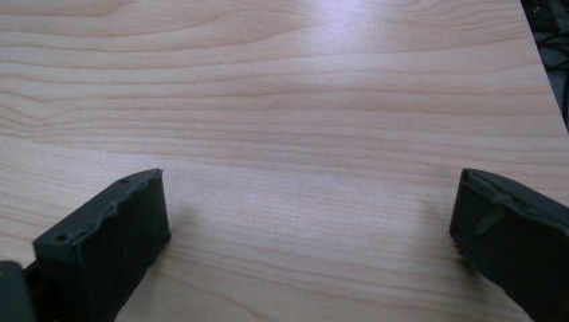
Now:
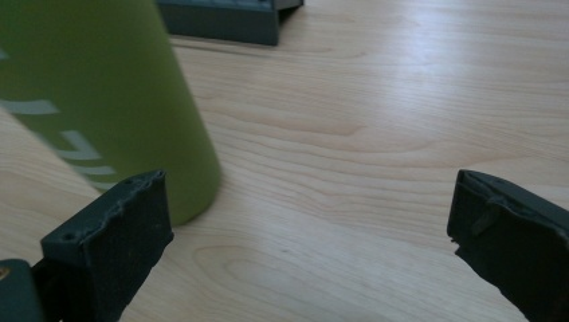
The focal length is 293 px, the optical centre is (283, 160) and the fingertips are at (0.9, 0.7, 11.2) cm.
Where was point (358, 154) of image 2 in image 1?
[111, 40]
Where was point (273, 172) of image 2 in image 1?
out of view
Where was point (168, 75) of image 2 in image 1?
out of view
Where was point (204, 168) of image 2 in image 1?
out of view
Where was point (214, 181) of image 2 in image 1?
out of view
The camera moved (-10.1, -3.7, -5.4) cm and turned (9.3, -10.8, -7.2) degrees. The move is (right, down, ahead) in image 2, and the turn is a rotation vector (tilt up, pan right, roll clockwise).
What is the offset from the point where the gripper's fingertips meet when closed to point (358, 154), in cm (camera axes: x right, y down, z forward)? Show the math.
Same point in image 1: (111, 40)
Lens distortion: small
With the camera's turn undone = (111, 40) rotated by (-9.3, 10.8, 7.2) degrees = (196, 85)
Disparity in x = 196 - 358 = -162 px
Pixels from centre = 196 - 283 = -87 px
Depth = (focal length × move right - pixels from centre × move ahead) / disparity = (293 × (-10.1) - (-87) × (-5.4)) / (-162) = (-2959.3 - 469.8) / (-162) = -3429.1 / (-162) = 21.2 cm
Right of the camera = (x - centre x) × depth / focal length = (358 - 283) × 21.2 / 293 = 5.4 cm
Down from the camera = (y - centre y) × depth / focal length = (154 - 160) × 21.2 / 293 = -0.4 cm
Offset = (right, down, depth) - fingertips = (5.4, -0.4, 21.2) - (0.9, 0.7, 11.2) = (4.5, -1.1, 10.0) cm
Between the fingers? no
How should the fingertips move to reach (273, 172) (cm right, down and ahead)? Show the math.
Same point in image 1: out of view, so can't triangulate
Depth by eye ≈ 20.8 cm
Right of the camera = (x - centre x) × depth / focal length = (273 - 283) × 20.8 / 293 = -0.7 cm
Down from the camera = (y - centre y) × depth / focal length = (172 - 160) × 20.8 / 293 = 0.9 cm
Offset = (right, down, depth) - fingertips = (-0.7, 0.9, 20.8) - (0.9, 0.7, 11.2) = (-1.6, 0.2, 9.6) cm
Between the fingers? no
